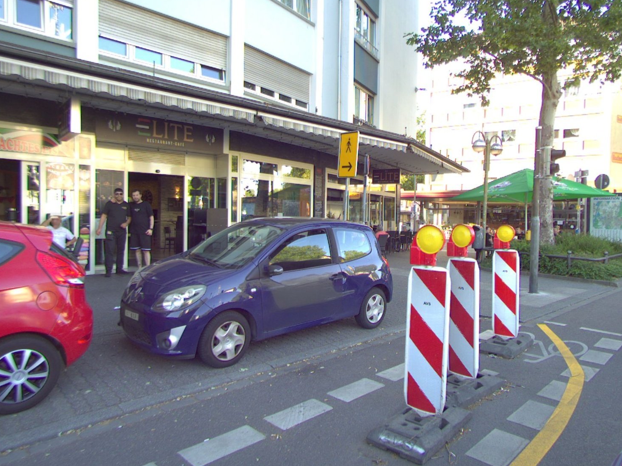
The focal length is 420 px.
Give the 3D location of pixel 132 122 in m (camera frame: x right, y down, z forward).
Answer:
(-3.91, -2.33, 9.18)

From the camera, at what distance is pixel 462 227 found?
134ft

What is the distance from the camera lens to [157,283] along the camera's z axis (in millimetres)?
4315

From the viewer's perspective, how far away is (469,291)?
8755mm

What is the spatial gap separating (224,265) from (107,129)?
6059 mm

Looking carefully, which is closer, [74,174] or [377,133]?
[74,174]

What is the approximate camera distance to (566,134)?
33.4m

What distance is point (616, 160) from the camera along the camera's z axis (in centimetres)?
2875

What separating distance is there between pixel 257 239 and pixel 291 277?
0.58 meters

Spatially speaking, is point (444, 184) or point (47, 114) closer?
point (47, 114)

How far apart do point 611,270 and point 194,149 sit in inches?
426

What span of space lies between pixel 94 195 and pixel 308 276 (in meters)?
6.01

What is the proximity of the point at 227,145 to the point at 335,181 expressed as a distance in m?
5.26

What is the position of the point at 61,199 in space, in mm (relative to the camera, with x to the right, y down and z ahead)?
(-5663, -733, 9551)

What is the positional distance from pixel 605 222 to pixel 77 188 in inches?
671

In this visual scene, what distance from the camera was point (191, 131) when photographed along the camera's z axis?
10105 millimetres

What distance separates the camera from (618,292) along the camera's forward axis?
8663 millimetres

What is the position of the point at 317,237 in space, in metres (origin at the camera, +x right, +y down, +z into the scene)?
(0.09, 0.05, 5.65)

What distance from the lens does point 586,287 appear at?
30.0 ft

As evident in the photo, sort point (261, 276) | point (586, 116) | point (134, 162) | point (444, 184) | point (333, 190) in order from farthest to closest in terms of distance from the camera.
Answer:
point (444, 184) → point (586, 116) → point (333, 190) → point (134, 162) → point (261, 276)

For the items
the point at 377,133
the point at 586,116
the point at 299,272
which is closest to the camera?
the point at 299,272

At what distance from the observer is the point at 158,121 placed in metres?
9.55
